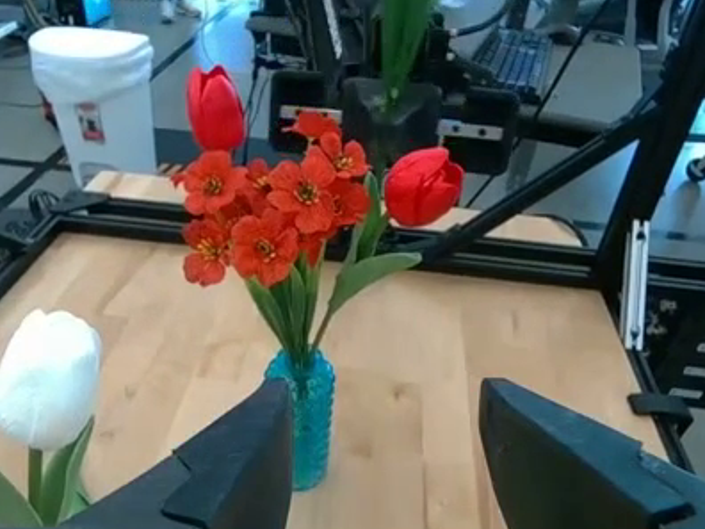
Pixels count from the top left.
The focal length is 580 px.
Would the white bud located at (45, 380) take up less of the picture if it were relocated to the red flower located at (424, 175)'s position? yes
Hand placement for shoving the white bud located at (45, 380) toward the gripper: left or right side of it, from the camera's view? left
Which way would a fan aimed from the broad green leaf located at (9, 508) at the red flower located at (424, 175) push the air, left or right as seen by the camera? right
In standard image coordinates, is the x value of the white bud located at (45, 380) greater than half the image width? no
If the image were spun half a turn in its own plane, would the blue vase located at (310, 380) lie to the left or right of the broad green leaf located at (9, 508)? left
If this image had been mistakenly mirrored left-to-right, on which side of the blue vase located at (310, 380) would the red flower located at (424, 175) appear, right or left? left
